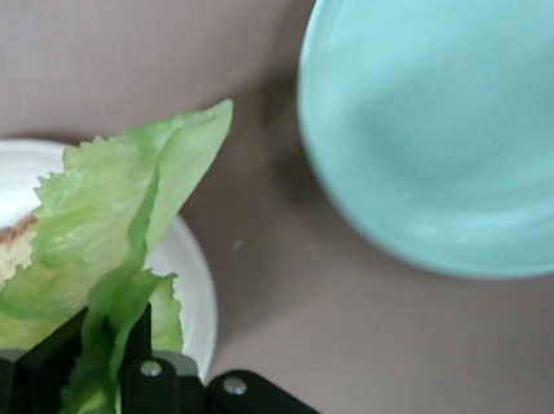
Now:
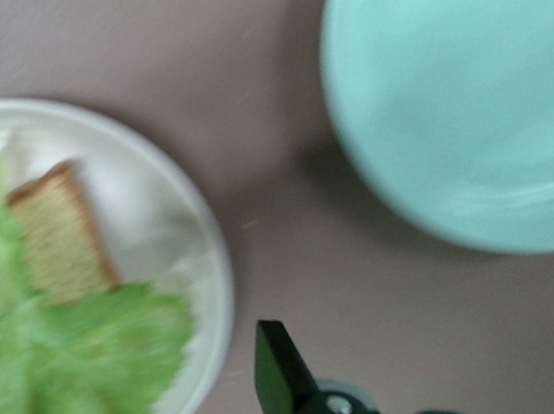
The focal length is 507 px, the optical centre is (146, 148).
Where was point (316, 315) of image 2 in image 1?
[300, 325]
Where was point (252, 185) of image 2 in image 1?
[239, 210]
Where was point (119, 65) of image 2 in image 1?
[116, 104]
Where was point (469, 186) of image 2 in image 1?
[441, 214]
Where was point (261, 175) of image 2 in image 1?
[247, 201]
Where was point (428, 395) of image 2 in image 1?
[405, 398]
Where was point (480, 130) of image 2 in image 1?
[451, 162]
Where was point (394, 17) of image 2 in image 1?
[368, 60]
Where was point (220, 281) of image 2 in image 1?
[208, 298]
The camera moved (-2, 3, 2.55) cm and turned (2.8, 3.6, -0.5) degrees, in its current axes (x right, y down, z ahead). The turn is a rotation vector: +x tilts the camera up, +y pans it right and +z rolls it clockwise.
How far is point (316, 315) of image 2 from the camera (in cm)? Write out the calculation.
In image 1: (300, 325)
Lens distortion: small
Corrected for the turn = (300, 325) rotated by (-2.8, -3.6, 0.5) degrees = (267, 351)
Disparity in x = 267 - 316 = -49 px
Pixels from centre = 267 - 146 = 121 px
Depth = (focal length · move right - pixels from centre · move ahead) / disparity = (507 · (-2) - 121 · 2.55) / (-49) = (-1014 - 308.55) / (-49) = -1322.55 / (-49) = 27.0 cm
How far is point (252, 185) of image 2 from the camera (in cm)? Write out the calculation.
In image 1: (239, 210)
Lens distortion: small
Corrected for the turn = (239, 210) rotated by (-2.8, -3.6, 0.5) degrees = (206, 235)
Disparity in y = 235 - 185 = 50 px
Pixels from centre = 235 - 148 = 87 px
Depth = (focal length · move down - pixels from centre · move ahead) / disparity = (507 · 3 - 87 · 2.55) / 50 = (1521 - 221.85) / 50 = 1299.15 / 50 = 26.0 cm
